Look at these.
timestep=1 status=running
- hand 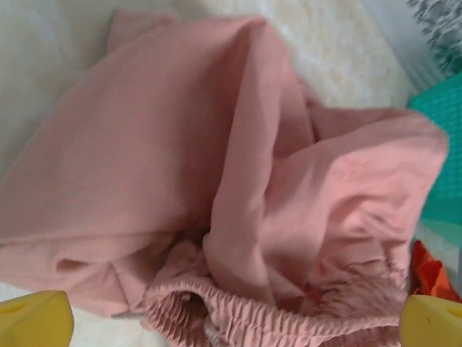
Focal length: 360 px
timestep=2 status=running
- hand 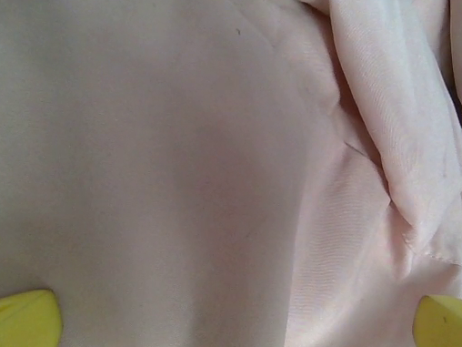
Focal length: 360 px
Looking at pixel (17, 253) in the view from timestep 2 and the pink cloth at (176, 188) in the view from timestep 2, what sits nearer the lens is pixel (17, 253) in the view from timestep 2.
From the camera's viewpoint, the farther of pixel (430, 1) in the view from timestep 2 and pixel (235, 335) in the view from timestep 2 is pixel (430, 1) in the view from timestep 2.
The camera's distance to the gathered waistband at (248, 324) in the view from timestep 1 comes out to 15 centimeters.
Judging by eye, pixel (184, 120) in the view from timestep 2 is 12 centimeters from the camera.
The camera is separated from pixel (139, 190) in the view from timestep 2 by 11 centimeters.
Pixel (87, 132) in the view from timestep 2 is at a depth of 10 centimeters.
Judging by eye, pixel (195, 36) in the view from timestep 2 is 13 centimeters from the camera.
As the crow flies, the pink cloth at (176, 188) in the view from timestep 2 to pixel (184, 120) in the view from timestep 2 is 2 centimeters.
